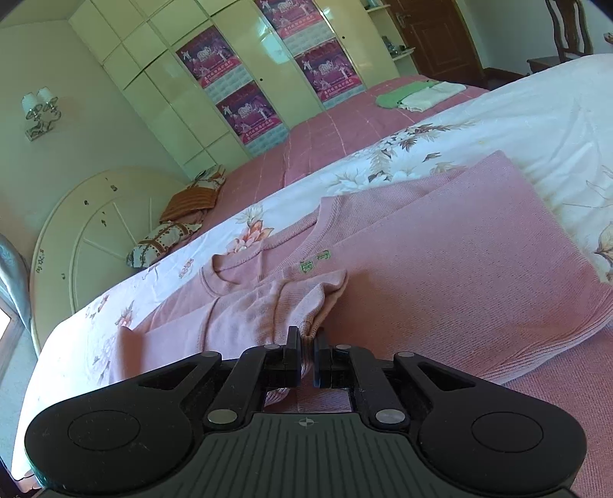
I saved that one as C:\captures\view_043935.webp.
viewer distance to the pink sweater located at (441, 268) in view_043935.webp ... 181 mm
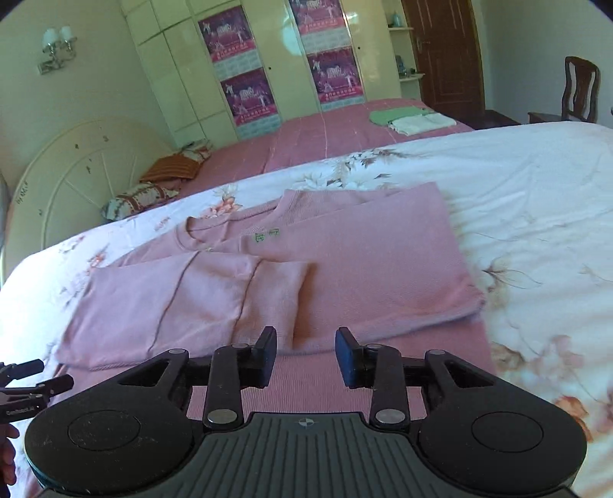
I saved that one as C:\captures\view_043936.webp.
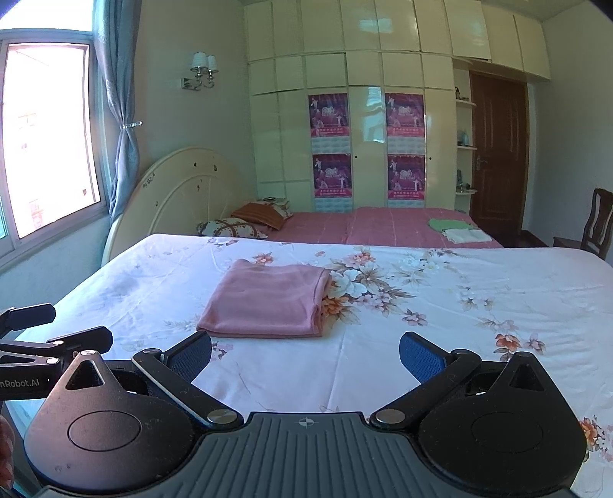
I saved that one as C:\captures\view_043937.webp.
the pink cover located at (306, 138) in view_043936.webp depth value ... 1331 mm
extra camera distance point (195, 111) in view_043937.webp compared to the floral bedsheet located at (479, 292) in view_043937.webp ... 1115 mm
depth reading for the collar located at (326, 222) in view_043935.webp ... 291 mm
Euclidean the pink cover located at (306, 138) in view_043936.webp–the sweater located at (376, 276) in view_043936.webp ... 1269 mm
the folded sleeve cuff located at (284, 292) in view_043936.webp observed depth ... 256 mm
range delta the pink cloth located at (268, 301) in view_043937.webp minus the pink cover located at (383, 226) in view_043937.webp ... -1242 mm
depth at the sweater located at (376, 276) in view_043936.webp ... 239 mm
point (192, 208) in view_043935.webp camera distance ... 1567 mm
